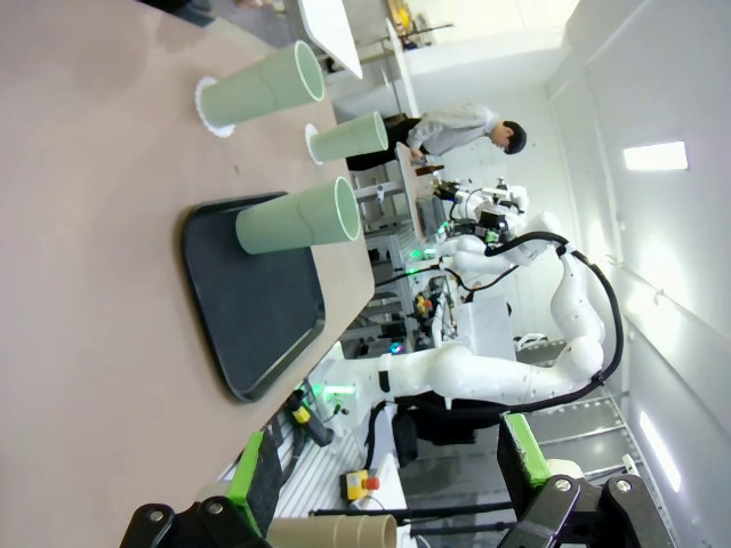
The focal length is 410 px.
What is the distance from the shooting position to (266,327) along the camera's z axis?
23.74 inches

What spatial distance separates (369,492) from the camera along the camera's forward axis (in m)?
1.06

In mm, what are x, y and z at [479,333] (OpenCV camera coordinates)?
(703, 330, 2489)

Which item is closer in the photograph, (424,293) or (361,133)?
(361,133)

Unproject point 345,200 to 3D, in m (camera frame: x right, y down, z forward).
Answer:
(-0.027, -0.113, 0.580)

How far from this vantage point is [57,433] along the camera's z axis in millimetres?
254

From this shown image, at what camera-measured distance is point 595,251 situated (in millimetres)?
4266

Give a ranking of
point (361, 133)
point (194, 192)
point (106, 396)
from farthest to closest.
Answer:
1. point (361, 133)
2. point (194, 192)
3. point (106, 396)

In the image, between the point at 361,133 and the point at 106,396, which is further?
the point at 361,133

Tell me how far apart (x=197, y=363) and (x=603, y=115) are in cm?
413.5

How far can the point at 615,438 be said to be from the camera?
329.8cm

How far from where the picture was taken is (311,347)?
0.73 meters

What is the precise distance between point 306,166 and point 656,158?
3007 millimetres

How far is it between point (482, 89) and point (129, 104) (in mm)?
4585

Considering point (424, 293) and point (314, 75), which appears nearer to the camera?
point (314, 75)

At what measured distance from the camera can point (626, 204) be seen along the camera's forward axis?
3272 mm

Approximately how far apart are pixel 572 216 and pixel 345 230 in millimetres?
5045

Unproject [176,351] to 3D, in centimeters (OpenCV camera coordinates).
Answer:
(-20.5, 7.7, 41.7)

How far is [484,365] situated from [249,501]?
920 mm

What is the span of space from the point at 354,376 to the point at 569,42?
4.23 meters

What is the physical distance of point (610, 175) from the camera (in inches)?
137.14

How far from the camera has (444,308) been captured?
279.9cm

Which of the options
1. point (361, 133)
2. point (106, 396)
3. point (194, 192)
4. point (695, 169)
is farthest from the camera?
point (695, 169)
